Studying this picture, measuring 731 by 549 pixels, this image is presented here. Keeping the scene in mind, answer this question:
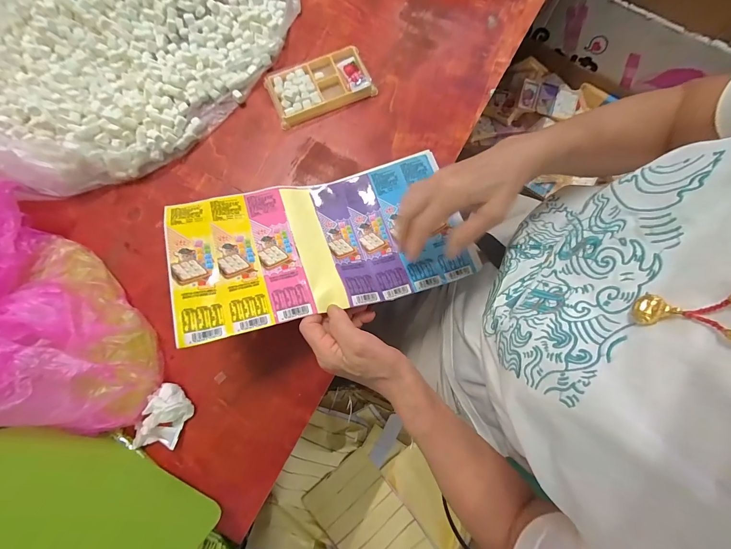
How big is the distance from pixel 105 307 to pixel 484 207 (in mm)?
433

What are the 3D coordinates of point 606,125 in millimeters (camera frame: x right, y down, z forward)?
(230, -142, 299)

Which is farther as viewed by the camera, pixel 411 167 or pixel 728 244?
pixel 411 167

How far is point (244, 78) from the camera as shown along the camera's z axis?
435mm

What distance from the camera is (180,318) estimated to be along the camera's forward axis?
28.5 centimetres

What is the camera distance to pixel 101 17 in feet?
1.39

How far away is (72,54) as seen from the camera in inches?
16.47

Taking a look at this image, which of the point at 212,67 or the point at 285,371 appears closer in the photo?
the point at 285,371

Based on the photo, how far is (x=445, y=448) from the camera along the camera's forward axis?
0.30 m

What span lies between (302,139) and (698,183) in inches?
15.55

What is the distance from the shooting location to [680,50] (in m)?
0.59

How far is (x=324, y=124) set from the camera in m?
0.43

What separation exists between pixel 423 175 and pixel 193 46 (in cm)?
37.3

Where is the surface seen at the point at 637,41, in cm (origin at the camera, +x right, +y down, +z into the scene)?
(53.3, -45.6, 61.5)

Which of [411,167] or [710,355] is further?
[411,167]

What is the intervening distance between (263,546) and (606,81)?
4.207 feet

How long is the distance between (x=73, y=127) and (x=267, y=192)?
26.0cm

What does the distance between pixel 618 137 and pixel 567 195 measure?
71mm

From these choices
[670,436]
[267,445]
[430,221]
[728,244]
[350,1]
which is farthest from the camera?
[350,1]

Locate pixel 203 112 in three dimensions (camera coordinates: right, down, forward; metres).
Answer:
(-0.222, -0.222, 0.428)

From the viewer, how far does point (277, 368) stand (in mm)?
384

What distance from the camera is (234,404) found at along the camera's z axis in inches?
14.54

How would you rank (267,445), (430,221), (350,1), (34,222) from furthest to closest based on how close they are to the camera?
(350,1) > (34,222) > (267,445) > (430,221)
